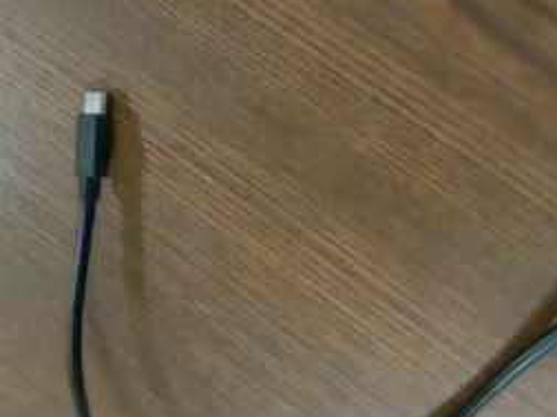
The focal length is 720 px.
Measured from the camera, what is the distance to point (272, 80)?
20.0 centimetres

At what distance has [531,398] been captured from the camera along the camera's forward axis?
0.20m

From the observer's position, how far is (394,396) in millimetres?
208

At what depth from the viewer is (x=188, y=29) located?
0.20 metres

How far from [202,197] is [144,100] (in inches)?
1.29

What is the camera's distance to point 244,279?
21.1 centimetres

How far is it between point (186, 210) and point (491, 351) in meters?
0.09

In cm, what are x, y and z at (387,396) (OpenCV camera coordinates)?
(3.1, 5.4, 20.9)

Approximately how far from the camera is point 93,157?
20.4 centimetres

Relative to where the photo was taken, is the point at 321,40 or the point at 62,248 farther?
the point at 62,248

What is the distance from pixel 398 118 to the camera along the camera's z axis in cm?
19.6

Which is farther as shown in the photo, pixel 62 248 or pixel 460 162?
pixel 62 248

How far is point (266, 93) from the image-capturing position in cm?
20.1

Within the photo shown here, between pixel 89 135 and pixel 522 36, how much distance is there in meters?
0.12

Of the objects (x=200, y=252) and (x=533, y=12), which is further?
(x=200, y=252)

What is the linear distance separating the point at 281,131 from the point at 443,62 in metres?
0.05

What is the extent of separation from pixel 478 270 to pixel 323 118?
0.06 meters

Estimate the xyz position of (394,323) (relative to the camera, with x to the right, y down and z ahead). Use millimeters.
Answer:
(32, 32, 205)

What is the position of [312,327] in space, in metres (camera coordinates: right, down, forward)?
(0.009, 0.035, 0.209)

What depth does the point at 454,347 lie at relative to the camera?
0.666ft

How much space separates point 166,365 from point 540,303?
0.358 ft
